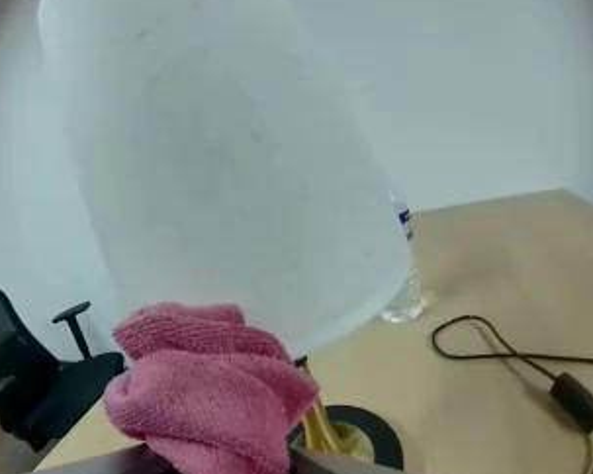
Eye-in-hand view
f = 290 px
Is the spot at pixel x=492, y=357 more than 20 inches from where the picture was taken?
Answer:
no
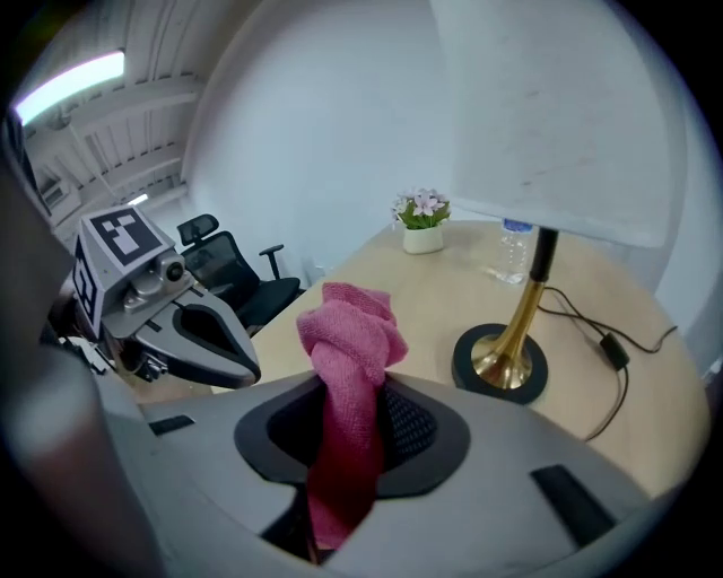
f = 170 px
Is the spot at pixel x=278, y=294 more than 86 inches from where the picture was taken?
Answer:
no
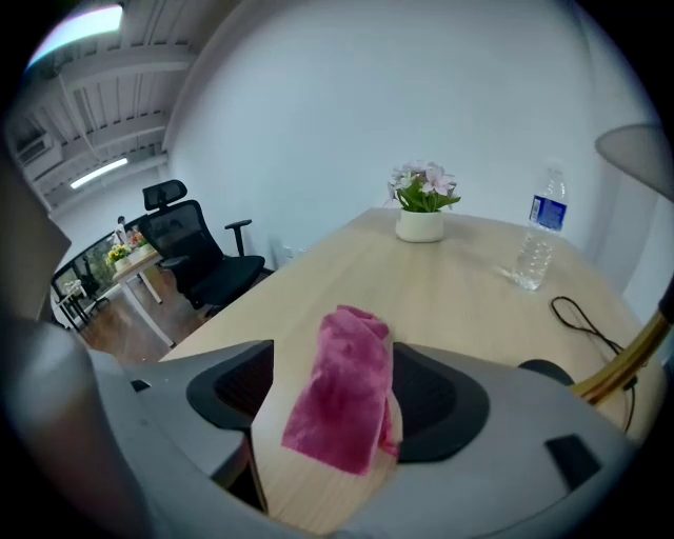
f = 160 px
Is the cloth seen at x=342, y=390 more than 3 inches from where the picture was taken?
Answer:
yes
